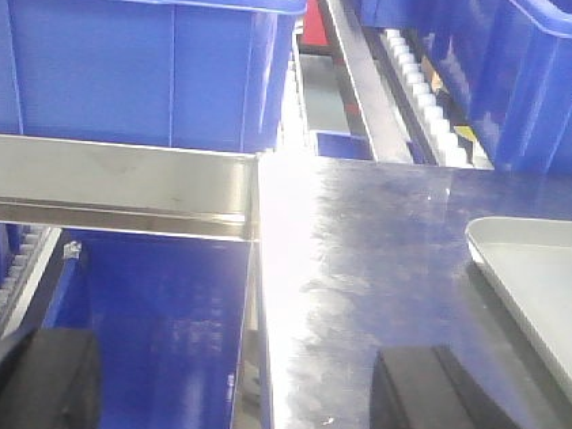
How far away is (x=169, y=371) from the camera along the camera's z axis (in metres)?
1.148

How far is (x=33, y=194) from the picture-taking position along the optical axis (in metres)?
0.628

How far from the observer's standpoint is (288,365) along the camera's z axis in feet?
1.121

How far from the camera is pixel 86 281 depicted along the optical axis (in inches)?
47.67

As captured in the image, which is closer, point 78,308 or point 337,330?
point 337,330

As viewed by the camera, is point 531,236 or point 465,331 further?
point 531,236

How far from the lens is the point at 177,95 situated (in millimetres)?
588

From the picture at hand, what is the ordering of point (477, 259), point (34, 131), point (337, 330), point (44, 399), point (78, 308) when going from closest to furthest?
point (44, 399) → point (337, 330) → point (477, 259) → point (34, 131) → point (78, 308)

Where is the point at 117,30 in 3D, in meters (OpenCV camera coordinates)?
(-0.140, -0.153, 0.551)

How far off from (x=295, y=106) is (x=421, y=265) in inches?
14.89

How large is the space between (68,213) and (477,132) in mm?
432

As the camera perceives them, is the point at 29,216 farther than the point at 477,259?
Yes

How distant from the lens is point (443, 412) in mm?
99

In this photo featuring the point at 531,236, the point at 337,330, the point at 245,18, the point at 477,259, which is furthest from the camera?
the point at 245,18

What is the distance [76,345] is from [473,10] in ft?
2.473

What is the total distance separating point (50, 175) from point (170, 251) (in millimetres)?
592

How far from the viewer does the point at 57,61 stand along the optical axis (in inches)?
22.17

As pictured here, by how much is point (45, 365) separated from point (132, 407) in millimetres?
1021

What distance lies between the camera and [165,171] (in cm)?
62.4

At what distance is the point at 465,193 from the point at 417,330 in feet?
0.718

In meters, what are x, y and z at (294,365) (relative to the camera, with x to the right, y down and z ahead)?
(0.004, 0.077, 0.342)

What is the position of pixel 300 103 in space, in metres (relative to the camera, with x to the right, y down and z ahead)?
(0.016, -0.132, 0.808)

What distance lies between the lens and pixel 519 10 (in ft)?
2.096
